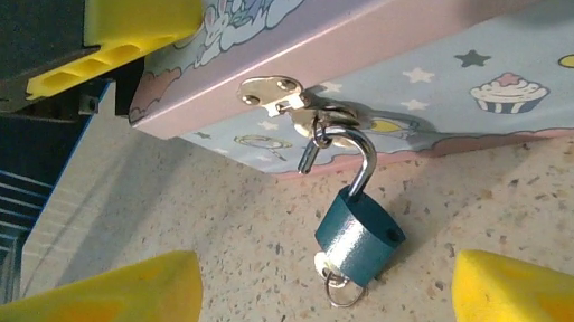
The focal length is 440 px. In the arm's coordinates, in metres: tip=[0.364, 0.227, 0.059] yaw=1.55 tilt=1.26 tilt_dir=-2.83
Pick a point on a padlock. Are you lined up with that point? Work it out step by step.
Padlock: at (358, 236)
Going straight down, the gripper lands at: (454, 312)
Gap right in the picture ≈ -0.016 m
Gap up in the picture ≈ 0.022 m
Picture right, in the arm's axes = (cos(yaw), sin(yaw)) = (cos(1.55), sin(1.55)) = (0.021, 1.000)
Picture up, in the arm's axes = (-sin(yaw), cos(yaw)) = (-1.000, 0.021)
Move = gap right × picture right + gap up × picture up = -0.016 × (0.021, 1.000) + 0.022 × (-1.000, 0.021) = (-0.022, -0.016) m
Target = tip + move = (0.364, 0.227) + (-0.022, -0.016) = (0.342, 0.211) m
Distance to move = √((-0.022)² + (-0.016)²) = 0.027 m
Lined up (within 0.02 m)? 0.027 ≥ 0.02, so no
